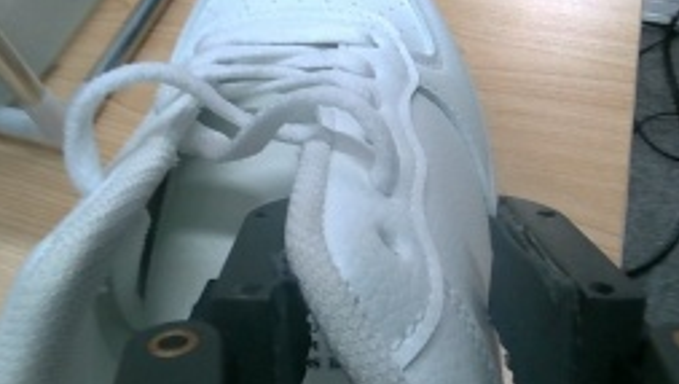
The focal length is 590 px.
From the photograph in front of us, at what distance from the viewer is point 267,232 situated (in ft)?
0.300

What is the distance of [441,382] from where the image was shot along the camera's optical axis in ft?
0.255

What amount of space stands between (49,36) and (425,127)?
0.704 ft

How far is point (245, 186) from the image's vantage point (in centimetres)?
12.8

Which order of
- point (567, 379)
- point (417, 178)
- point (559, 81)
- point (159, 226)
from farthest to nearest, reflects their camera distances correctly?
point (559, 81)
point (159, 226)
point (417, 178)
point (567, 379)

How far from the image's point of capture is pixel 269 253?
3.30 inches

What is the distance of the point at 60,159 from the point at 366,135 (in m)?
0.171

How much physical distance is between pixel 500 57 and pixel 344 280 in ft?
0.595

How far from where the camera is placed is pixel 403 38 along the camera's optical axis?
155mm

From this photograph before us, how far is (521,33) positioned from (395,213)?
177mm

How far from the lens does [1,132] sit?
235 millimetres

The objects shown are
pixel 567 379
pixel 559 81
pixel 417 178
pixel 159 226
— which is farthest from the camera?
pixel 559 81

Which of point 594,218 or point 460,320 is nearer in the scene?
point 460,320

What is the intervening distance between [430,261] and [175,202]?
67 millimetres

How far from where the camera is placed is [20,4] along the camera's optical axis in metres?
0.280

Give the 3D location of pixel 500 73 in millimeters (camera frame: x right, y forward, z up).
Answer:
(64, 231, 47)

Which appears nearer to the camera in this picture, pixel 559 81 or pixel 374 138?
pixel 374 138

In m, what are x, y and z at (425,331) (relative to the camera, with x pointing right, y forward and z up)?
(0.012, 0.081, -0.020)

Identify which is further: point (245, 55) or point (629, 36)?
point (629, 36)

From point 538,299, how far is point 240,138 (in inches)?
2.58

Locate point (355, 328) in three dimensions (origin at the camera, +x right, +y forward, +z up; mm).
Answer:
(2, 76, -18)

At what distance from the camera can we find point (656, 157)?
1.002 m

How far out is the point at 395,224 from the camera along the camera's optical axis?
3.58 inches
